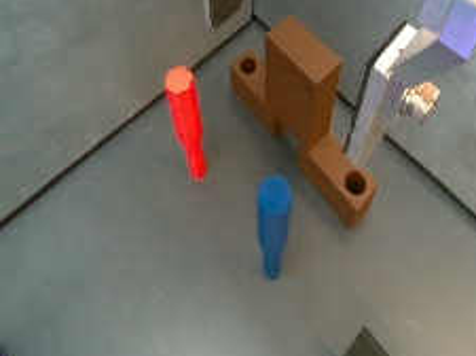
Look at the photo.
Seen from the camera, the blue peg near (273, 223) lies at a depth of 21.4cm.
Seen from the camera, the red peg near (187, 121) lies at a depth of 27.4cm.
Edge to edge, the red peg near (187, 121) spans 2.3cm.
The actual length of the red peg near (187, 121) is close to 9.9cm.
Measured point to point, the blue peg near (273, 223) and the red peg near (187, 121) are 10.5cm apart.
